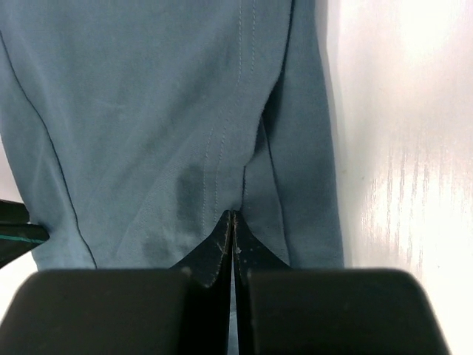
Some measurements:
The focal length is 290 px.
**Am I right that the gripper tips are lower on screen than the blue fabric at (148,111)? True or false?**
True

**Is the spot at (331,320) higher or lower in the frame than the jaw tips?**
Lower

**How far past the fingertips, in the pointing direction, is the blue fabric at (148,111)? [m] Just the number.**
0.048

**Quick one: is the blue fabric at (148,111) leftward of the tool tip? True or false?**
True

